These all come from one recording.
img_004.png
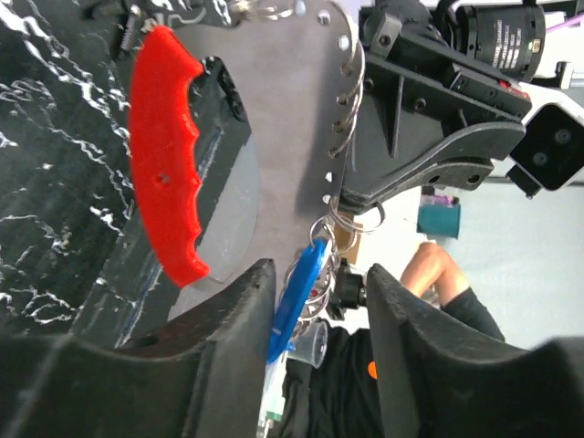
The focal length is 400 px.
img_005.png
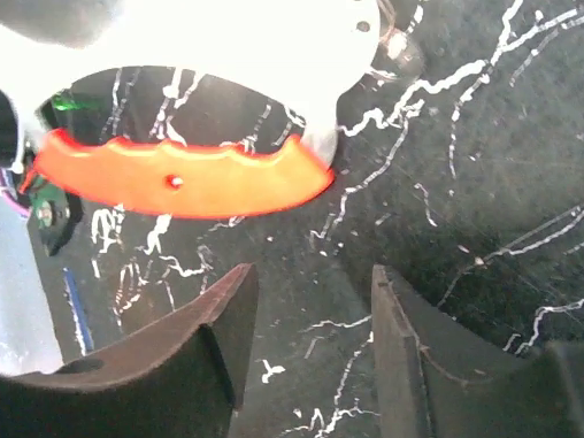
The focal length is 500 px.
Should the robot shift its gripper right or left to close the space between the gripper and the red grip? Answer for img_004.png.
Left.

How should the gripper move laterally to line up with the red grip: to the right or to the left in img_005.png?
Left.

